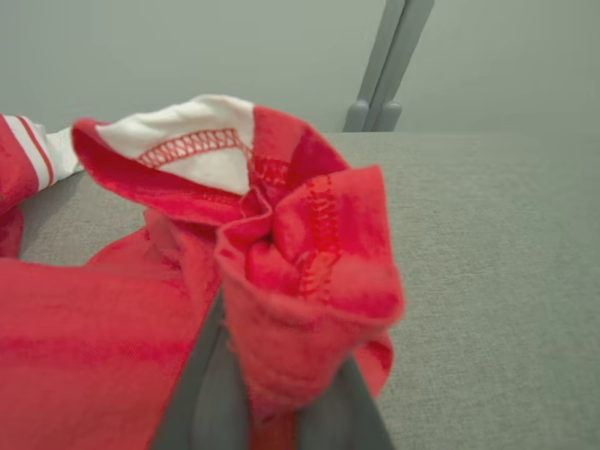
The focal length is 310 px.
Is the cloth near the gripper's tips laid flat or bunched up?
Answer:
It is bunched up.
Which is the closer of the two, the surface at column 380, row 32 or the surface at column 477, row 392?
Answer:
surface at column 477, row 392
depth check: the surface at column 510, row 127 vs the surface at column 419, row 264, which is farther
Answer:
surface at column 510, row 127
Please tell me the depth of the surface at column 437, row 16 as seen from the camera. Measure in centimeters. Digits only.
Answer:
49.0
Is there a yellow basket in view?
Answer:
No, there is no yellow basket in view.
Which is at a greater distance from the camera, the surface at column 420, row 252 or the spot seen at column 390, row 64?
Answer:
spot seen at column 390, row 64
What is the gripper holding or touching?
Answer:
The gripper is holding a bunched-up piece of red fabric with some white on it.
